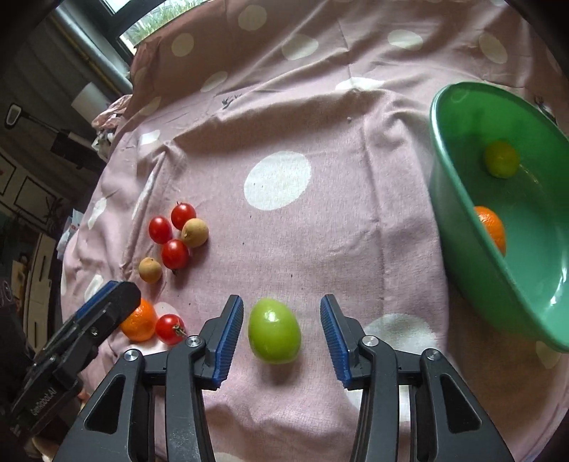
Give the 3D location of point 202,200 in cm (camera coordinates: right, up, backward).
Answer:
(-8.7, 4.7, -22.2)

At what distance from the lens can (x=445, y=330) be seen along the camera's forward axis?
84 mm

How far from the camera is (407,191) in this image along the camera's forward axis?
0.12 m

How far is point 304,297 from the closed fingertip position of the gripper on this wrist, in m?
0.02

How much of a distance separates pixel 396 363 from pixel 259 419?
0.278 ft

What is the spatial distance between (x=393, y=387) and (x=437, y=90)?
0.33 metres

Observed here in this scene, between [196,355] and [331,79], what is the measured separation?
336 millimetres

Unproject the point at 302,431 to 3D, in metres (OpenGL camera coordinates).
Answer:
(0.010, -0.102, -0.086)

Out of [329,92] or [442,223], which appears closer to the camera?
[442,223]

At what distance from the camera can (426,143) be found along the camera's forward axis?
0.14m

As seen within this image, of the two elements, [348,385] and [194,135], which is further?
[194,135]

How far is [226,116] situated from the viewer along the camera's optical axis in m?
0.22

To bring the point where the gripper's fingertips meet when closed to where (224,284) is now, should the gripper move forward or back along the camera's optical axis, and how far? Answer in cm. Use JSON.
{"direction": "forward", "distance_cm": 4.6}

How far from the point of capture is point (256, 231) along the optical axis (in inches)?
7.28

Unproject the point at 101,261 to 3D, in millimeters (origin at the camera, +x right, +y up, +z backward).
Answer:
(-277, -27, -248)

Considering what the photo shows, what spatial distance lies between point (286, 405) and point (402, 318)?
84 millimetres

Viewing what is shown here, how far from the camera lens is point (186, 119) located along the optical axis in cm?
31.7

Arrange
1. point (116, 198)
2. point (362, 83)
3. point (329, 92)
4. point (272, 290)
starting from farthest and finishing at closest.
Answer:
point (116, 198) > point (362, 83) > point (329, 92) > point (272, 290)

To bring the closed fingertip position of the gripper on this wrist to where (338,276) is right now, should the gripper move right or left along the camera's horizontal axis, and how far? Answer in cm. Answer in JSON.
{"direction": "right", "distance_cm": 3.6}

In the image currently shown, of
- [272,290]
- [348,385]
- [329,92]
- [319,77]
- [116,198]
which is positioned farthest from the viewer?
[116,198]

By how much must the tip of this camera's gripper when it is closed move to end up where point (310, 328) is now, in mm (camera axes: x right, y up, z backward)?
(17, -20, -10)

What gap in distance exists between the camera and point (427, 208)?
0.369 ft

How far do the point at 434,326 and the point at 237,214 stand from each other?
17.8cm

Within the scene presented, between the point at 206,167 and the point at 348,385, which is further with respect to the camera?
the point at 206,167

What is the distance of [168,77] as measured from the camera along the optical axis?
14.67 inches

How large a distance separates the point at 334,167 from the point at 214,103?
26.9 centimetres

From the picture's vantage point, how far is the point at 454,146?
5.14 inches
